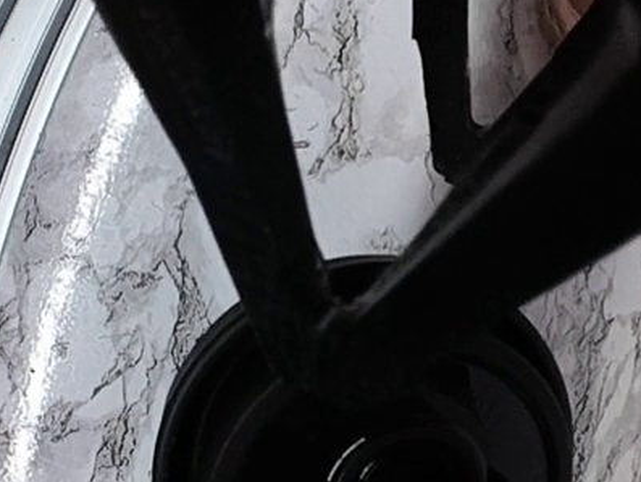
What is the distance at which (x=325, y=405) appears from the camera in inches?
3.43

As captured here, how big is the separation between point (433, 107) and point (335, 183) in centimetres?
9.2

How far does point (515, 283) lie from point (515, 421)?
6.5 cm

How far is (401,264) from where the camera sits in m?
0.056

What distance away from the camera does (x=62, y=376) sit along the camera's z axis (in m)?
0.197

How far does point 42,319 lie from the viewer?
0.648ft

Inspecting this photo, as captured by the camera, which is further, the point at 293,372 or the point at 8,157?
the point at 8,157

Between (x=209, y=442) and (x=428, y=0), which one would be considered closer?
(x=209, y=442)

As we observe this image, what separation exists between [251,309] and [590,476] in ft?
0.755

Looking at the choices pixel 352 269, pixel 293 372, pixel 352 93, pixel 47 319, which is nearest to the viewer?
pixel 293 372

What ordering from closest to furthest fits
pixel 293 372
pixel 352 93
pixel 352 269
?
pixel 293 372 < pixel 352 269 < pixel 352 93

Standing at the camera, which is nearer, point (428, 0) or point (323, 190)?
point (428, 0)

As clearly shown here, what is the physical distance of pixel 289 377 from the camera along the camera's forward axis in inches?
2.94

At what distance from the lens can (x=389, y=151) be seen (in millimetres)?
222

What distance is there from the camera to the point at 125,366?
20.1 centimetres

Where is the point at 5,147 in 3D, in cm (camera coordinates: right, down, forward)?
(-12.9, -3.9, 20.2)

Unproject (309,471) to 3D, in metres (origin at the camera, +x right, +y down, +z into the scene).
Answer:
(-0.002, 0.038, 0.086)

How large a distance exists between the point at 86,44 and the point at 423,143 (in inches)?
5.77

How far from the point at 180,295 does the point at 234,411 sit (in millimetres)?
125

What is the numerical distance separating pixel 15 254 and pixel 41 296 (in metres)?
0.020

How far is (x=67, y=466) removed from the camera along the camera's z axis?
194mm

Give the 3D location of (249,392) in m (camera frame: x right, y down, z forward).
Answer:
(-0.012, 0.025, 0.088)

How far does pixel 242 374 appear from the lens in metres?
0.092
